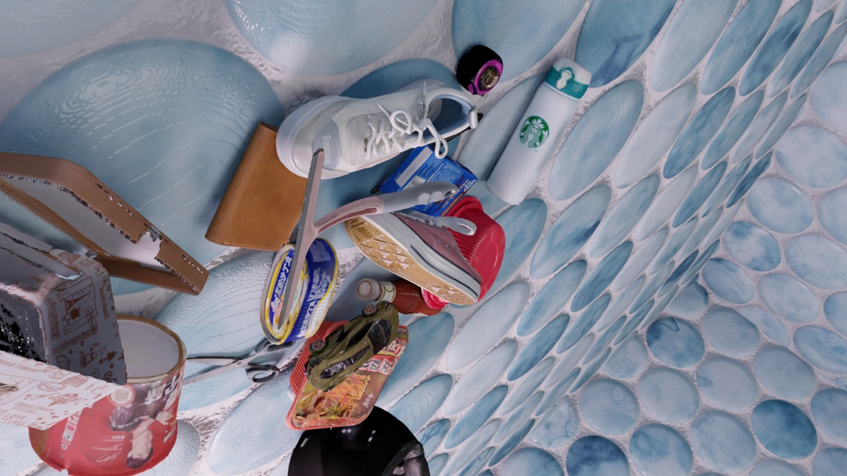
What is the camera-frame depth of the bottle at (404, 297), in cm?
96.1
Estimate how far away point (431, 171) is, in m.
0.817
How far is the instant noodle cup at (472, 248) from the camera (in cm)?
96.9
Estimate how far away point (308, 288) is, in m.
0.724
